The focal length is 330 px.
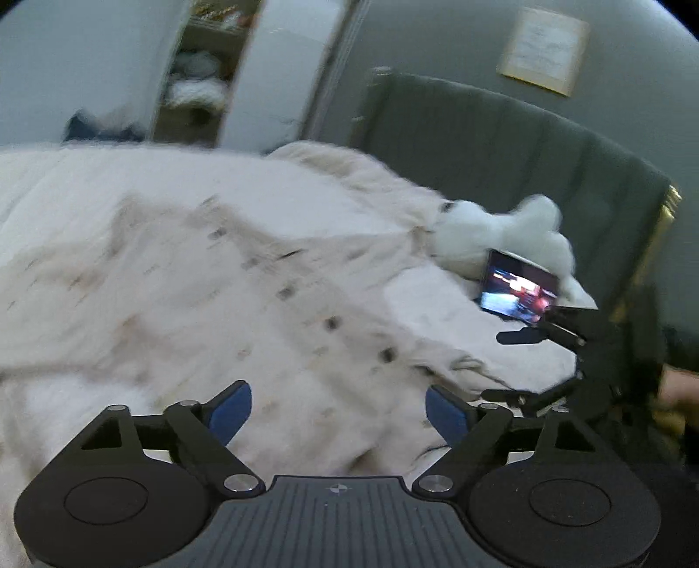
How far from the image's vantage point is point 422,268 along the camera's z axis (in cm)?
72.1

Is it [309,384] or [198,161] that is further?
[198,161]

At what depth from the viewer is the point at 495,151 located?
1168 millimetres

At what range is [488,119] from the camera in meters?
1.15

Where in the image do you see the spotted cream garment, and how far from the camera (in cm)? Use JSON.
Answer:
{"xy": [245, 306], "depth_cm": 36.3}

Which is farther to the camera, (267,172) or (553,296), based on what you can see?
(267,172)

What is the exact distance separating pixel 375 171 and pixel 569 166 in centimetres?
81.1

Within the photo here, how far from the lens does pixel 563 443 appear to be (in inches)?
2.72

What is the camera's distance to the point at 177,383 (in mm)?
239

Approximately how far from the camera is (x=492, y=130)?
115.4 centimetres

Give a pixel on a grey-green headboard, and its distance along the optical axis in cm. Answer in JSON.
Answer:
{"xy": [503, 152], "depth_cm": 114.3}

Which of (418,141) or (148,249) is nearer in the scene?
(148,249)

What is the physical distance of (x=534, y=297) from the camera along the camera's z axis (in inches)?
27.08

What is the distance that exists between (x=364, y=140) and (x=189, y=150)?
1009 mm

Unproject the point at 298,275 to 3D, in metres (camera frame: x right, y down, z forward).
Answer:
(-0.054, -0.046, 0.465)

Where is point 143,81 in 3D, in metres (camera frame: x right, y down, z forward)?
(-1.232, -1.453, 1.444)

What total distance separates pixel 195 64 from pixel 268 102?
56.9cm

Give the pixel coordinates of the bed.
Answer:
(52, 175)

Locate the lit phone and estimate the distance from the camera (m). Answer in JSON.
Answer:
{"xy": [517, 286], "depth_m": 0.687}

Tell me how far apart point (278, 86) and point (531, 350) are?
209.9 cm

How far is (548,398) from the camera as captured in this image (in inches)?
10.43
